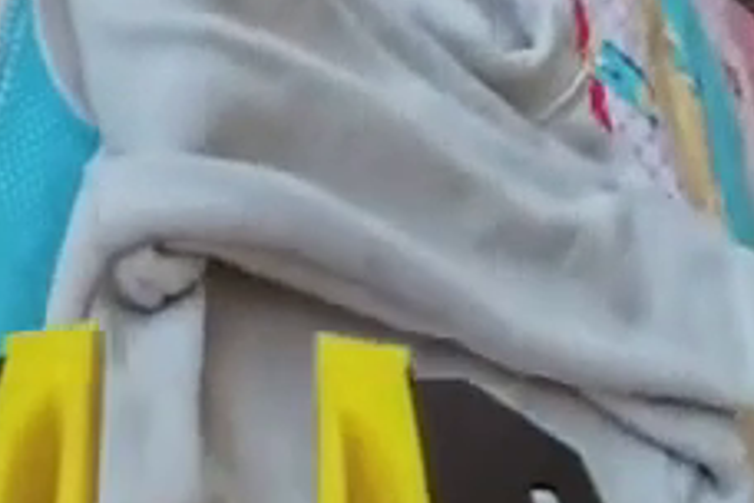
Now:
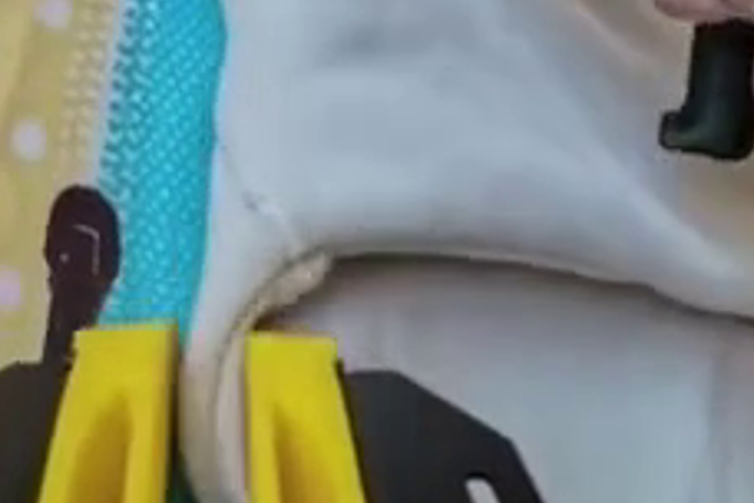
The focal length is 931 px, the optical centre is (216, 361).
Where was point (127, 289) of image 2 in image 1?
out of view
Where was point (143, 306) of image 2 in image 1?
out of view
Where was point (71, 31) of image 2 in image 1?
out of view
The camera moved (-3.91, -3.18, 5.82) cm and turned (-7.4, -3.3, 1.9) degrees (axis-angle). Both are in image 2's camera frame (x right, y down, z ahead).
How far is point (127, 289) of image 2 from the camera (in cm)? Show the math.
Same point in image 1: out of view, so can't triangulate
Depth by eye ≈ 18.8 cm
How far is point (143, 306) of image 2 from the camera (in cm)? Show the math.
Same point in image 1: out of view, so can't triangulate
Depth by eye ≈ 19.0 cm
